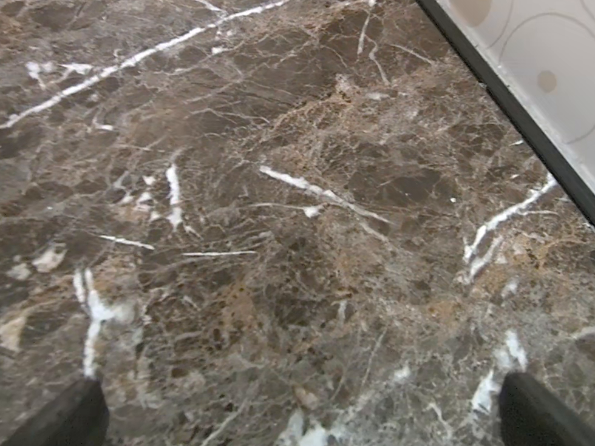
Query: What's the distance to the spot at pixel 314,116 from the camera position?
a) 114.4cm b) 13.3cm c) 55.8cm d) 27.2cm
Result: d) 27.2cm
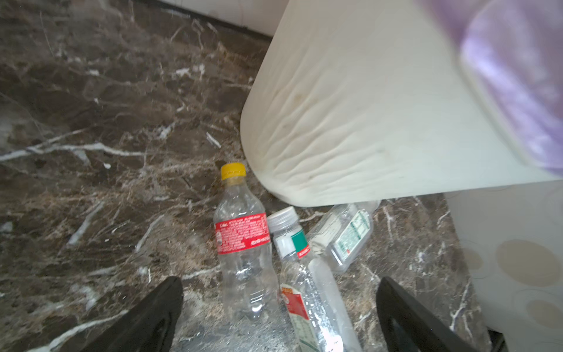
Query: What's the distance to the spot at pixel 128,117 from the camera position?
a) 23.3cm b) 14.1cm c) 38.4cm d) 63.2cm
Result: a) 23.3cm
